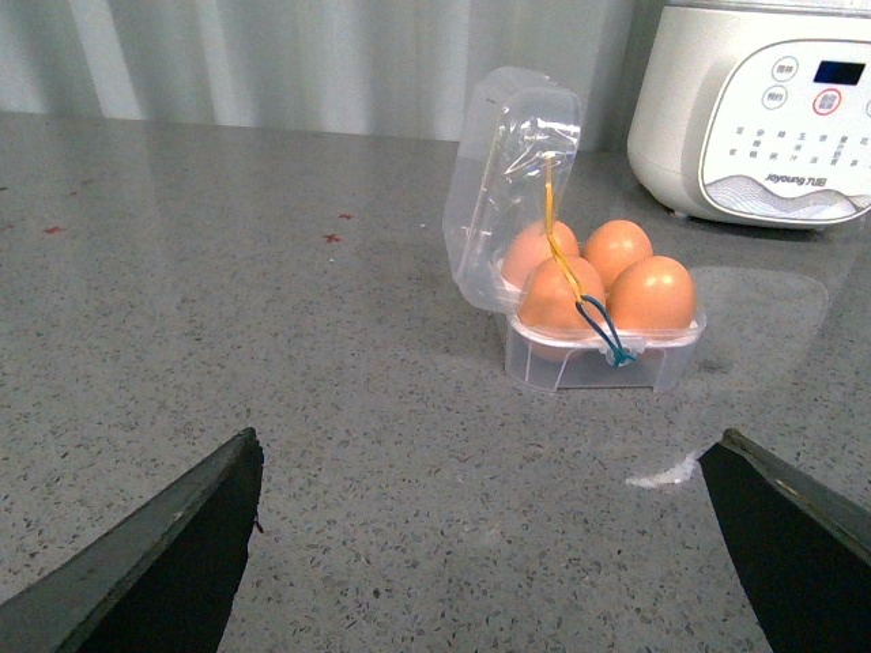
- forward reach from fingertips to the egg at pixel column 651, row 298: 15.2 centimeters
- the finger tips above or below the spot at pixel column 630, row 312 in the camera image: below
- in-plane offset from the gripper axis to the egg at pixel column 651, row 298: 9.3 centimeters right / 4.3 centimeters down
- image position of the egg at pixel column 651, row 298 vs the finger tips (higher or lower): higher
